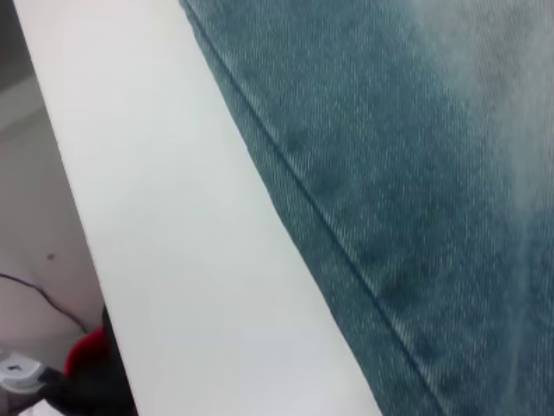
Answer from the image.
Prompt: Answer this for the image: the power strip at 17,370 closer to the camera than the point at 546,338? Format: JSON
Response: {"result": false}

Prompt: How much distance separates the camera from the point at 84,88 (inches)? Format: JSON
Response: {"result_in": 14.0}

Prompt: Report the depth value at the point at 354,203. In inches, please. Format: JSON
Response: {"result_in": 10.7}

